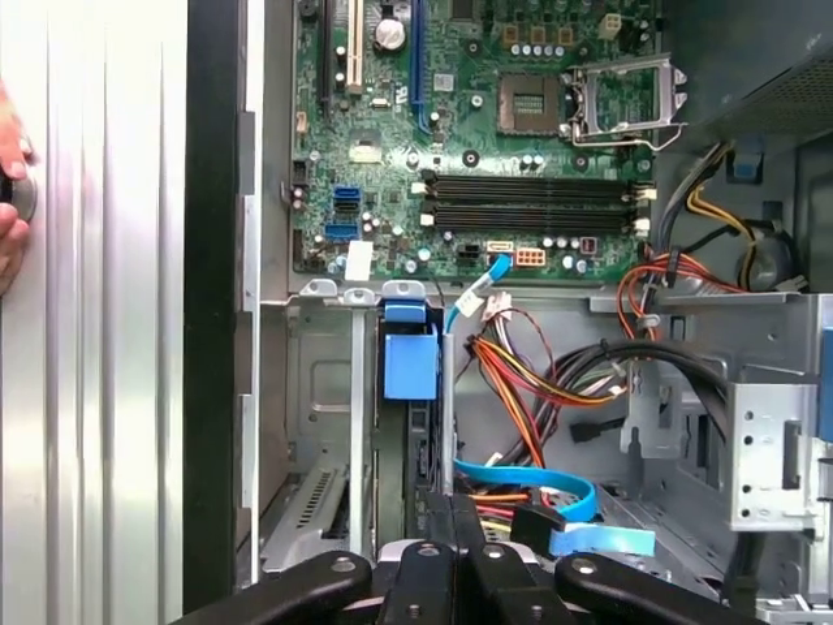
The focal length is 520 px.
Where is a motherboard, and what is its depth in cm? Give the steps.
Pixel: (470, 130)
Edge pixels: (294, 135), (649, 141)
Size in pixels = sqrt((649 - 294)^2 + (141 - 135)^2) = 355 px
True size: about 23.5 cm
Depth = focal length * true size / size in pixels = 520 * 23.5 / 355 = 34.4 cm
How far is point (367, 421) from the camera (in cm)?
21.7
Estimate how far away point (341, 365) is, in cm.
36.5
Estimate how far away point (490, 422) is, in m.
0.367
